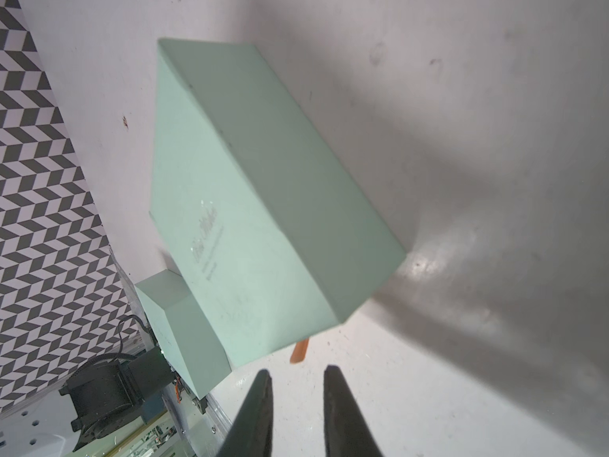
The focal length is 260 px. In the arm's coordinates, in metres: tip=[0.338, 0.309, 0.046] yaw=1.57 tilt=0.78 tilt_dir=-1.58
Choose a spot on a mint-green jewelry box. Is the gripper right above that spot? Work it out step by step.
Mint-green jewelry box: at (284, 248)
Where the gripper would land: (336, 327)
Error right in the picture ≈ -0.002 m
Error up in the picture ≈ 0.050 m
Picture right, in the arm's axes = (cos(yaw), sin(yaw)) = (cos(1.57), sin(1.57)) = (0.001, 1.000)
Picture up, in the arm's axes = (-sin(yaw), cos(yaw)) = (-1.000, 0.001)
Move = error right * picture right + error up * picture up = -0.002 * (0.001, 1.000) + 0.050 * (-1.000, 0.001) = (-0.050, -0.002) m
New position = tip + move = (0.338, 0.309) + (-0.050, -0.002) = (0.288, 0.307) m
Distance to move = sqrt((-0.050)^2 + (-0.002)^2) = 0.050 m
Lined up (within 0.02 m)? 0.050 >= 0.02, so no
